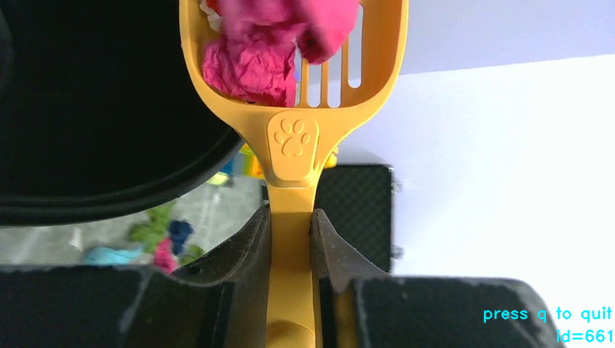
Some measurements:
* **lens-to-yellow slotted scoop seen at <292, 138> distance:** 11.9 cm
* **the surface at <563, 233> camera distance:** 68.3 cm
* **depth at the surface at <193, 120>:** 17.5 cm
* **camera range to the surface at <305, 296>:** 13.3 cm
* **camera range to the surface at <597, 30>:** 59.2 cm
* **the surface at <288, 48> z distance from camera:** 14.0 cm
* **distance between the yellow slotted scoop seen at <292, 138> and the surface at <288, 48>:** 4.8 cm
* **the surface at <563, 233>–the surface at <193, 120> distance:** 82.5 cm
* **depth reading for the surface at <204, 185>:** 52.3 cm
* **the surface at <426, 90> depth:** 76.7 cm
